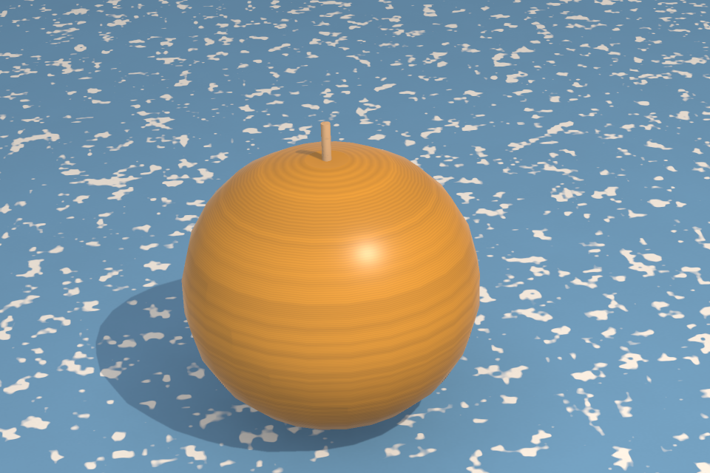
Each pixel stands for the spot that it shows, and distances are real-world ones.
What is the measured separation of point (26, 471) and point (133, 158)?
0.658ft

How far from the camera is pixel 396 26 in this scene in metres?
0.715

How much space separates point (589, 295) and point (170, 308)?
0.131 meters

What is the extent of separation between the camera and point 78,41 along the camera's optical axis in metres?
0.708

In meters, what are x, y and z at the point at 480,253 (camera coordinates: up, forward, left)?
(-0.005, 0.516, -0.041)

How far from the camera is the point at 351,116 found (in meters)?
0.622

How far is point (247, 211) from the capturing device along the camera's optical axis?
0.395 meters

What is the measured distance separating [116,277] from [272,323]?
0.133m

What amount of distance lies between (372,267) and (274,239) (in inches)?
1.00

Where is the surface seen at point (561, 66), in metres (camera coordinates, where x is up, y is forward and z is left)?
(0.073, 0.665, -0.088)

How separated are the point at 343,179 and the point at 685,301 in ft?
0.461

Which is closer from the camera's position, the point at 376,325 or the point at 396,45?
the point at 376,325

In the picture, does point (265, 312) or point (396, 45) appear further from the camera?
point (396, 45)

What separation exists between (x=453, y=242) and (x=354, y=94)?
0.249 meters

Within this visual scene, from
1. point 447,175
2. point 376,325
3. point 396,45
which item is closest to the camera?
point 376,325

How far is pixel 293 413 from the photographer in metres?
0.403

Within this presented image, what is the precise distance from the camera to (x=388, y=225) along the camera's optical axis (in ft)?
1.279

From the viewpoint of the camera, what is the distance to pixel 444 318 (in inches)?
15.61

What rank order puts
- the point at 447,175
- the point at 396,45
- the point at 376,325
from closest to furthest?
the point at 376,325
the point at 447,175
the point at 396,45

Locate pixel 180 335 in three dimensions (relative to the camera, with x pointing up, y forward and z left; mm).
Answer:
(-30, 473, 53)

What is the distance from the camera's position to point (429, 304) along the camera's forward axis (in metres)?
0.392

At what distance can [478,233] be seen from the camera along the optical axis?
0.528 meters

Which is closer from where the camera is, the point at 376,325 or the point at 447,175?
the point at 376,325
